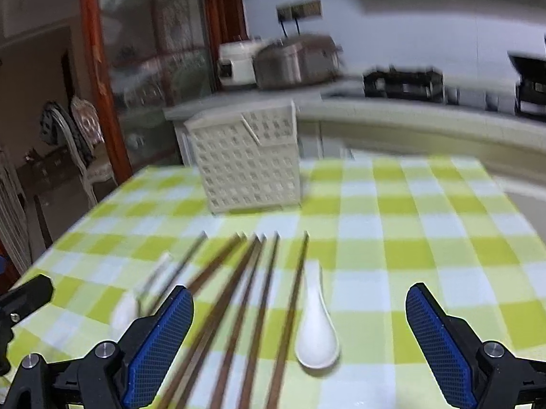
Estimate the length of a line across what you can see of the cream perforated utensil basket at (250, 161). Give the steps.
True size ≈ 15.0 cm
Opposite edges: (195, 164), (299, 151)
Size in pixels = √((299 − 195)² + (164 − 151)²) = 105 px
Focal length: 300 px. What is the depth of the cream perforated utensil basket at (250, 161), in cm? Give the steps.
Distance from the camera = focal length × true size ÷ size in pixels = 300 × 15.0 ÷ 105 = 42.9 cm
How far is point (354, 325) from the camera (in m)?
0.25
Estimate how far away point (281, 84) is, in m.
0.99
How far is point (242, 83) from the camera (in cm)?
118.8
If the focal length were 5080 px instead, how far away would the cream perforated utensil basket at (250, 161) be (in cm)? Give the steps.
Distance from the camera = focal length × true size ÷ size in pixels = 5080 × 15.0 ÷ 105 = 725.7 cm
